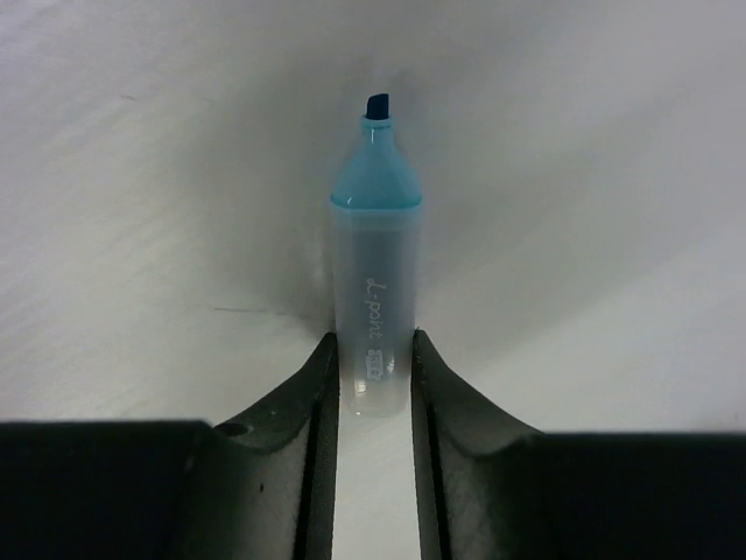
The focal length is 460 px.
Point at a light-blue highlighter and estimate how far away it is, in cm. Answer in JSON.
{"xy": [373, 292], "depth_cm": 12.2}
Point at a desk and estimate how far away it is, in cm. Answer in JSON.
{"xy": [583, 175], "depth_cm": 14.0}
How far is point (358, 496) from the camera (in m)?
0.23
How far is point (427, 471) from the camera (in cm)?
9.1
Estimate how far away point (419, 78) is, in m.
0.11
